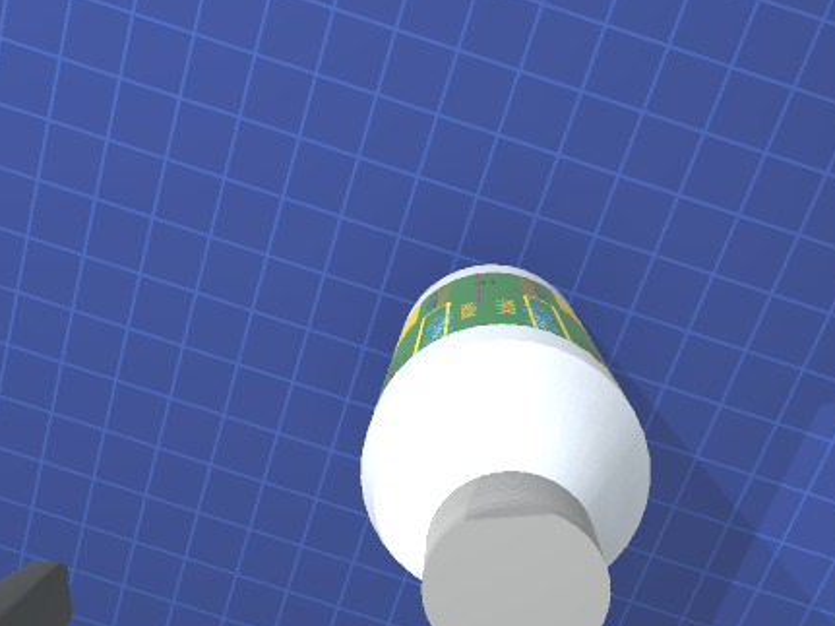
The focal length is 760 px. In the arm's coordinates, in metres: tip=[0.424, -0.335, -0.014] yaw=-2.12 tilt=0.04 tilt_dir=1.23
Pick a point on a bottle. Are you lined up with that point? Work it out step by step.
Bottle: pixel (504, 468)
Going straight down, the gripper lands at: (453, 539)
Error right in the image ≈ 0.009 m
Error up in the image ≈ 0.005 m
Image right, in the arm's axes = (cos(yaw), sin(yaw)) = (cos(-2.12), sin(-2.12)) = (-0.522, -0.853)
Image up, in the arm's axes = (-sin(yaw), cos(yaw)) = (0.853, -0.522)
Move = error right × image right + error up × image up = 0.009 × (-0.522, -0.853) + 0.005 × (0.853, -0.522) = (0.000, -0.010) m
New position = tip + move = (0.424, -0.335) + (0.000, -0.010) = (0.424, -0.345) m
Length of the move = √(0.000² + (-0.010)²) = 0.010 m
Lined up (within 0.02 m)? 0.010 < 0.02, so yes
